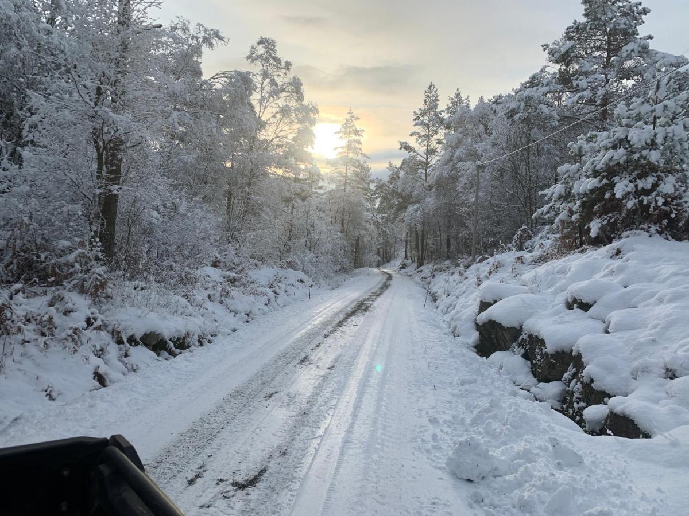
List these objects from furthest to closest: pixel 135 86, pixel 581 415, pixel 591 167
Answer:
1. pixel 591 167
2. pixel 135 86
3. pixel 581 415

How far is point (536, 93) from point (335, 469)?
2120cm

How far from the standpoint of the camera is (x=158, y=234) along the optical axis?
11.4 meters

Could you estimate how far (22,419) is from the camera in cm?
442

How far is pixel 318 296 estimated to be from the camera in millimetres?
17938

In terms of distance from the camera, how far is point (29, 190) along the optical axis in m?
7.47

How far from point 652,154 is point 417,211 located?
27.7 m

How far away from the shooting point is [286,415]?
504 centimetres

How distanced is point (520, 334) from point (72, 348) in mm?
8657

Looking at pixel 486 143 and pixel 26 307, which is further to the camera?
pixel 486 143

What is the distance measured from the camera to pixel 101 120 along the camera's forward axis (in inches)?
316

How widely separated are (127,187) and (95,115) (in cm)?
165

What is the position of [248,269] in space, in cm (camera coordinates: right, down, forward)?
(-452, 53, 1683)

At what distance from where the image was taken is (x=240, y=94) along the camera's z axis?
17.0 meters

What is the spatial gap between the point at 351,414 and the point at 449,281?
1683cm

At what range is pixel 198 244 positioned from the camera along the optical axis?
42.8ft

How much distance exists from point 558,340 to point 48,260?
10231 mm

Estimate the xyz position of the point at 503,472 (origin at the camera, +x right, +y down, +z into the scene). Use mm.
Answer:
(1734, 2334, 3873)

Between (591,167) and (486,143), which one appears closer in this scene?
(591,167)

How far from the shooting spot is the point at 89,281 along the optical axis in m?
7.23

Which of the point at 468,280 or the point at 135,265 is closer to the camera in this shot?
the point at 135,265

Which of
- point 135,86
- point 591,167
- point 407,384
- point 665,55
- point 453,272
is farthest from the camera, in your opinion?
point 453,272

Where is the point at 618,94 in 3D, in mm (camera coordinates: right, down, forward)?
(13696, -8206, 17812)
